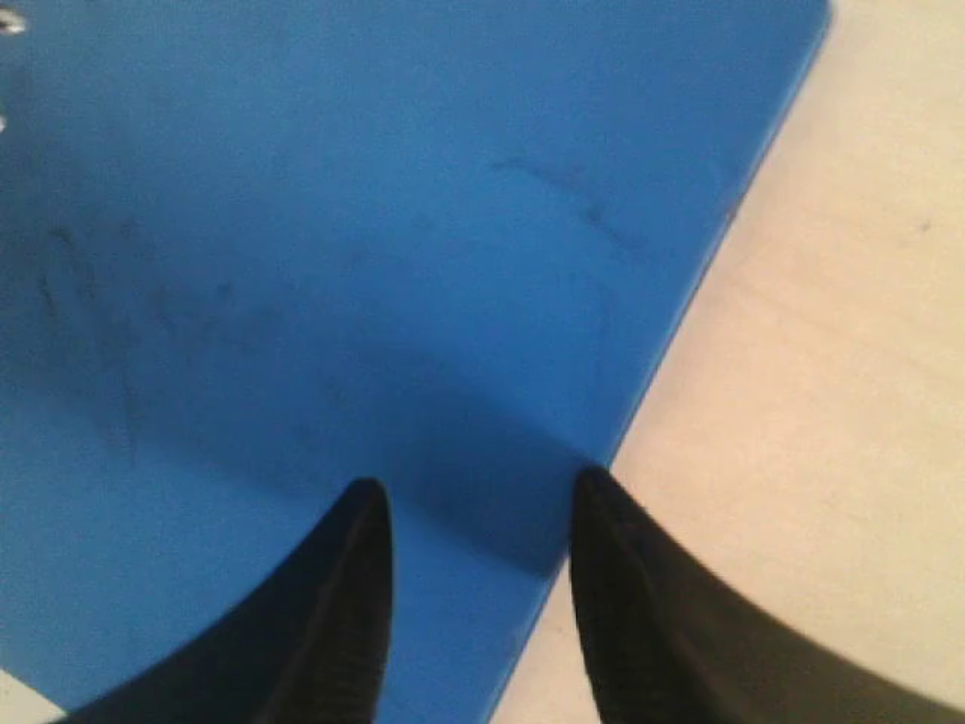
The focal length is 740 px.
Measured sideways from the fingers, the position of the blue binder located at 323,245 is three centimetres left.
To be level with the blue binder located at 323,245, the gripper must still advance four centimetres.
